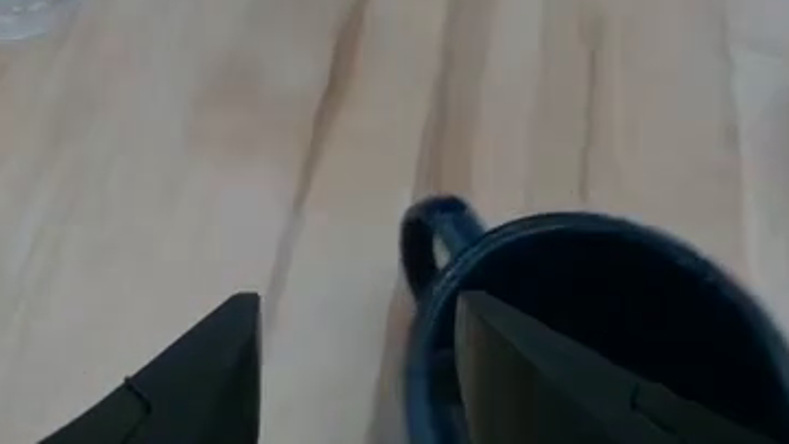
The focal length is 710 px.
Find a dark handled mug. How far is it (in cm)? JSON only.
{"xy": [586, 272], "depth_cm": 20.4}
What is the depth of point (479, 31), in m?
0.34
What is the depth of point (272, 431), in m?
0.25
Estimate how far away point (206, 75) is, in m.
0.32
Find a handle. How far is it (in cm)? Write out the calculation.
Pixel: (440, 219)
Edges: (402, 266), (465, 201)
Size in the image = sqrt((465 - 402)^2 + (266 - 201)^2) = 91 px
Real size ≈ 3.0 cm
Depth = focal length * real size / size in the image = 710 * 3.0 / 91 = 23.4 cm
